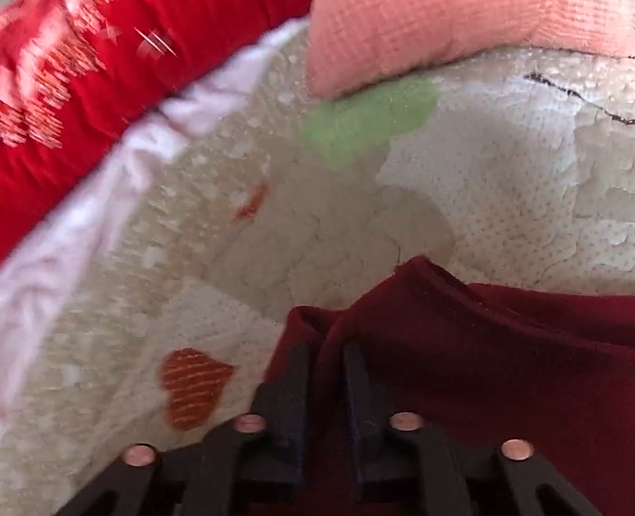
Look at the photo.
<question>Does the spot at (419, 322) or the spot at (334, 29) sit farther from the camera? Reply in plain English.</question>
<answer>My answer is the spot at (334, 29).</answer>
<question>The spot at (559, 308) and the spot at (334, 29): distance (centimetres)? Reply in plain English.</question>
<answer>Around 19.7cm.</answer>
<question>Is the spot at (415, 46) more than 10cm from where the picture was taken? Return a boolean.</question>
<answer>true</answer>
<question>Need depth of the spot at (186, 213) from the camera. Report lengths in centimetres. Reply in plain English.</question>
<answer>Roughly 22.2cm.</answer>
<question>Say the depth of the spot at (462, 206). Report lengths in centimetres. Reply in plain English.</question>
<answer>Maybe 15.9cm.</answer>
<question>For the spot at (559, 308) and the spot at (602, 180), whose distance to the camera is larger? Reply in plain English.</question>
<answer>the spot at (602, 180)</answer>
